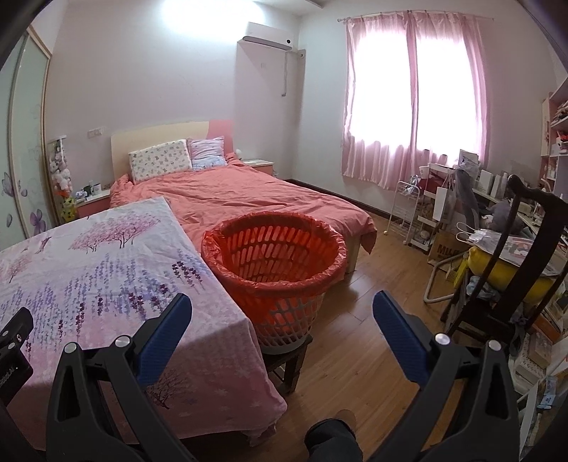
Between point (403, 167) and point (290, 89), which is further from where the shot was taken?
(A) point (403, 167) (B) point (290, 89)
(B)

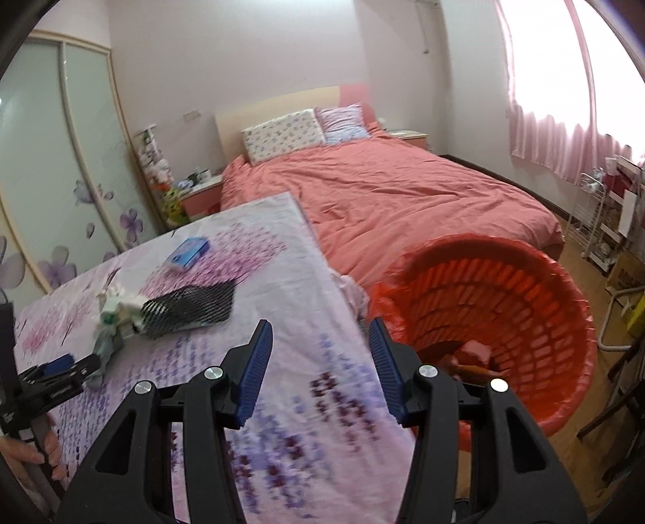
Between point (460, 410) and point (406, 170), which is further from where the shot was taken?
(A) point (460, 410) (B) point (406, 170)
(B)

